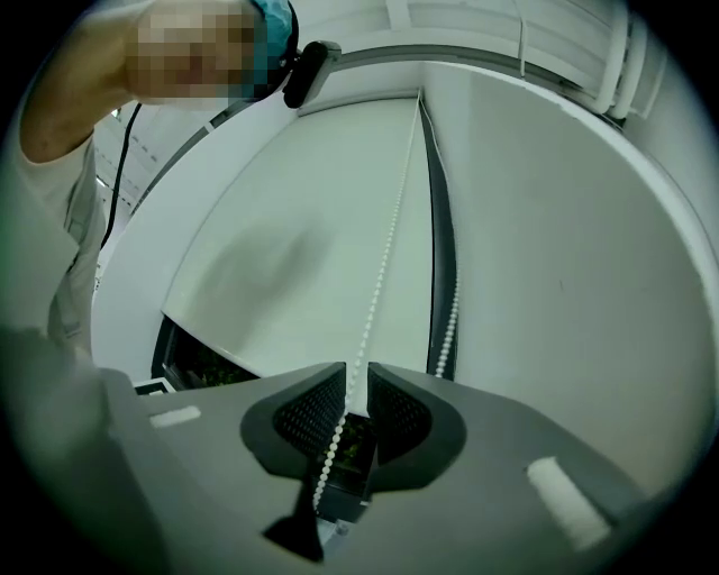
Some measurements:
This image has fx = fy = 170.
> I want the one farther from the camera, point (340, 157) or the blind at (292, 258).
point (340, 157)
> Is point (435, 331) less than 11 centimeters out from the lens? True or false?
False
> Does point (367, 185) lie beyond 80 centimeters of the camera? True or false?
False
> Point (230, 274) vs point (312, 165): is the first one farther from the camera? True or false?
False
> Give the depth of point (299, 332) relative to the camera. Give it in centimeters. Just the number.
23
